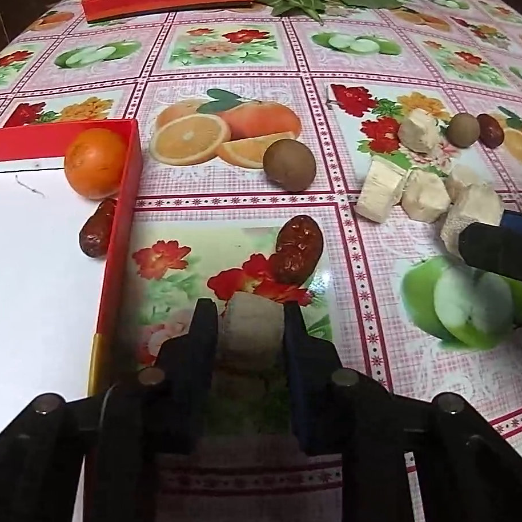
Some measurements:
If x-coordinates increased from the right edge toward the left edge, would the orange located at <190, 140> have a higher x-coordinate than the date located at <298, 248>? -> Yes
An instruction says 'move ___ from the orange located at <190, 140> to reach the date' in the camera's view. Which word would make it wrong, right or left? -> Left
